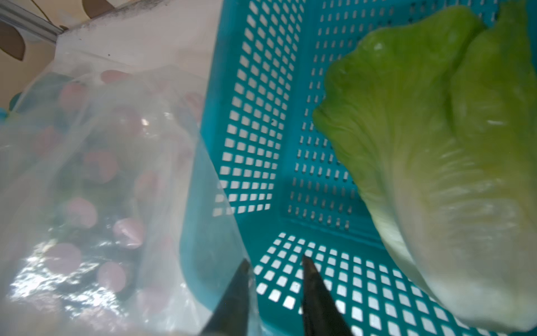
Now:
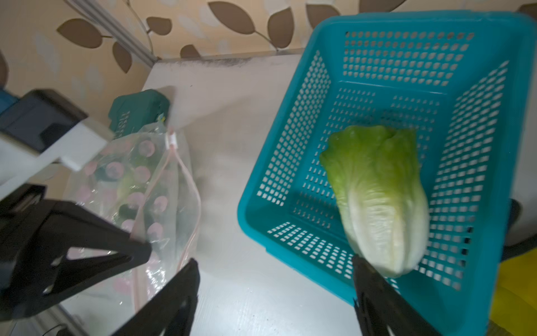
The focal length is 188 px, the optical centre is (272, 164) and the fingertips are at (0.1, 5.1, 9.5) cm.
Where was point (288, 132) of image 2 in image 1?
[248, 85]
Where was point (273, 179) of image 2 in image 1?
[240, 177]
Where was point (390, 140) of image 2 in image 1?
[486, 37]
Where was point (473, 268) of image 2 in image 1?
out of view
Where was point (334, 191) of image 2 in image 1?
[351, 173]
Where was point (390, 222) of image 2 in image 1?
[507, 237]
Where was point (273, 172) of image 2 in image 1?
[236, 165]
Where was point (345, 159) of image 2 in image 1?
[370, 112]
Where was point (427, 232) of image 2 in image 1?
out of view
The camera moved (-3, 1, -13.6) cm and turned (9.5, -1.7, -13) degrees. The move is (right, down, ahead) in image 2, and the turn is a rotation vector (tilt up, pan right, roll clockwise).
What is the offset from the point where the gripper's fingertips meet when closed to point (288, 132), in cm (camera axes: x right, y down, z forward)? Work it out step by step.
Same point in image 1: (248, 85)
Lens distortion: small
With the camera's turn undone = (248, 85) rotated by (-9.5, 1.7, 13) degrees = (269, 117)
Shift in x = 269 - 288 = -19 px
Pixels from centre = 269 - 272 = -3 px
Depth = (focal length * move right - pixels from centre * move ahead) / shift = (188 * (-3) - (-3) * (-13.6)) / (-19) = (-564 - 40.8) / (-19) = -604.8 / (-19) = 31.8 cm
Right of the camera: about 2.7 cm
Down from the camera: about -5.0 cm
From the fingertips = (right, down, depth) - fingertips = (2.7, -5.0, 31.8) - (0.1, 5.1, 9.5) = (2.6, -10.1, 22.3) cm
If I closed now, would that point be between the fingertips? no
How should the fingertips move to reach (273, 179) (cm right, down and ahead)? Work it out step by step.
Same point in image 1: (240, 177)
Lens distortion: small
With the camera's turn undone = (240, 177) rotated by (-9.5, 1.7, 13) degrees = (239, 201)
Shift in x = 239 - 273 = -34 px
Pixels from centre = 239 - 272 = -33 px
Depth = (focal length * move right - pixels from centre * move ahead) / shift = (188 * (-3) - (-33) * (-13.6)) / (-34) = (-564 - 448.8) / (-34) = -1012.8 / (-34) = 29.8 cm
Right of the camera: about 0.1 cm
Down from the camera: about 2.2 cm
From the fingertips = (right, down, depth) - fingertips = (0.1, 2.2, 29.8) - (0.1, 5.1, 9.5) = (0.0, -2.9, 20.3) cm
If I closed now, would that point be between the fingertips? no
